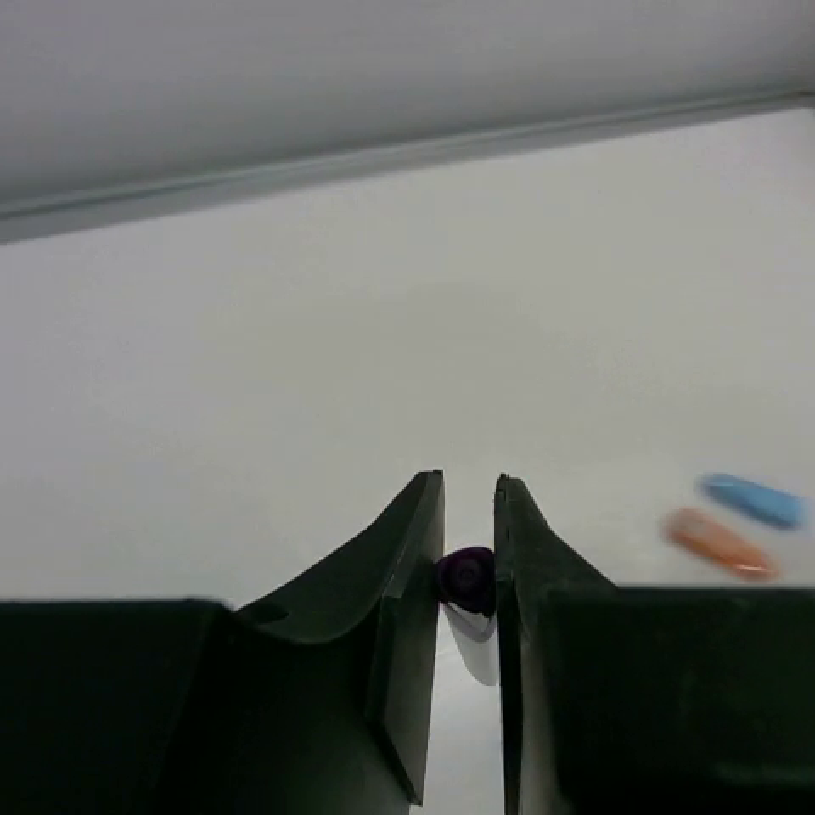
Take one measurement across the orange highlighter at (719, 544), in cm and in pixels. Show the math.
Real size ≈ 9.1 cm
Opposite edges: (670, 517), (774, 575)
Apparent size = √((774 − 670)² + (575 − 517)²) = 119 px
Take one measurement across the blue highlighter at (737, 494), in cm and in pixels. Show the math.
Real size ≈ 8.9 cm
Opposite edges: (699, 482), (804, 517)
Apparent size = √((804 − 699)² + (517 − 482)²) = 111 px
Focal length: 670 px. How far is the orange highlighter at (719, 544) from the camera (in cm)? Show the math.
Depth = focal length × real size / apparent size = 670 × 9.1 / 119 = 51.2 cm
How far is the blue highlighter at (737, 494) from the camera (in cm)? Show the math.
Depth = focal length × real size / apparent size = 670 × 8.9 / 111 = 53.7 cm
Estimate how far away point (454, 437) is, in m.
0.507
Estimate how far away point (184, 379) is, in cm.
47.6
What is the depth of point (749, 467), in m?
0.562
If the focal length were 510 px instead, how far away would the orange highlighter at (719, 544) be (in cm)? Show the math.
Depth = focal length × real size / apparent size = 510 × 9.1 / 119 = 39.0 cm
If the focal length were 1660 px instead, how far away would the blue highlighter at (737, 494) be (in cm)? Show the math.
Depth = focal length × real size / apparent size = 1660 × 8.9 / 111 = 133.1 cm
